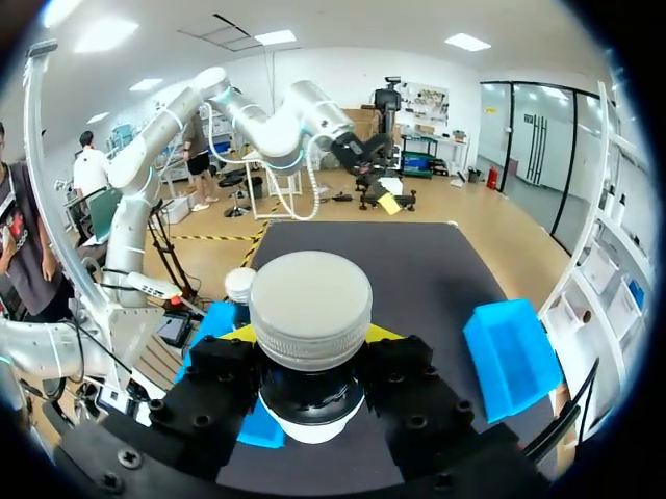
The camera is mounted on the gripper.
Operator: Please report the distance between the lens and the surface at [366, 207]. Answer in a sentence.
Robot: From the viewpoint of this photo, the surface at [366, 207] is 2.60 m away.
Operator: quick q: the surface at [216, 214] under 1.2 m from the cam? True or false?
Robot: false
Operator: What's the depth to the surface at [481, 272]? Answer in a sentence.
Robot: As far as I can tell, the surface at [481, 272] is 0.50 m from the camera.
Operator: Find out if the bottle at [310, 301] is farther than 0.042 m from the camera
True or false?
Robot: true
Operator: Determine the additional camera distance of the surface at [370, 122] over the surface at [236, 189]. Answer in a sentence.
Robot: Seen from the camera, the surface at [370, 122] lies further off than the surface at [236, 189] by about 0.63 m.
Operator: Which is at a greater distance from the camera, the surface at [497, 264] or the surface at [483, 264]? Answer in a sentence.
Robot: Checking the surface at [497, 264] against the surface at [483, 264], the farther from the camera turns out to be the surface at [497, 264].
